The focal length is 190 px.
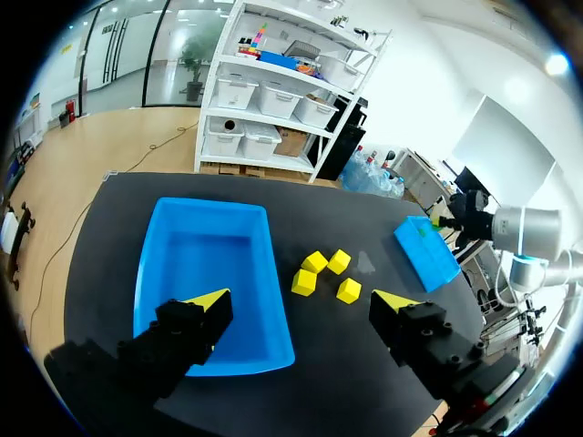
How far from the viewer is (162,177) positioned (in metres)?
0.335

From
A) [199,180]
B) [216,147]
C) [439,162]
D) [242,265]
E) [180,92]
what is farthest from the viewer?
[439,162]

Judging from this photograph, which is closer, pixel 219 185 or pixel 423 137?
pixel 219 185

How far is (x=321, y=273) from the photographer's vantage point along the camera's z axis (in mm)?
345

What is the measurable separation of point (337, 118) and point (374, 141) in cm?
86.8

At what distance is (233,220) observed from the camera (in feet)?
0.955

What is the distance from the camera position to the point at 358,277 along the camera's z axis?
374 millimetres

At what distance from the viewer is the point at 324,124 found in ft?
4.881

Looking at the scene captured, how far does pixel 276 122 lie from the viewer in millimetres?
1309

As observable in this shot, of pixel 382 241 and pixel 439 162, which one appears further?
pixel 439 162

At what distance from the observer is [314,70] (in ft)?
3.885

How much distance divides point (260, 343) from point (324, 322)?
0.363 ft

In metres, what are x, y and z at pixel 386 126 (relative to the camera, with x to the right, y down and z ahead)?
(1.086, -1.219, 2.024)

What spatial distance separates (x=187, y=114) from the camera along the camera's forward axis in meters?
1.973

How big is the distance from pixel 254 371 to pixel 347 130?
189.6 centimetres

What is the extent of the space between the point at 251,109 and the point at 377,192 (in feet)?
4.531

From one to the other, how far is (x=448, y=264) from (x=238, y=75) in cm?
188.5

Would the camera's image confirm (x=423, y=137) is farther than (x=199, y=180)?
Yes

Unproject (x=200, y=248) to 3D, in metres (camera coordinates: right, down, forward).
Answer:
(-0.161, 0.043, 0.278)

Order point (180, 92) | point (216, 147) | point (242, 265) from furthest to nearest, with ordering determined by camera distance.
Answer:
1. point (180, 92)
2. point (216, 147)
3. point (242, 265)

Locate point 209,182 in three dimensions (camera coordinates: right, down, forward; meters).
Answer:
(-0.202, -0.089, 0.383)

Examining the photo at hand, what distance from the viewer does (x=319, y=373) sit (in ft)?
0.712

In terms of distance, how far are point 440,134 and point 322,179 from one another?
2.257 m
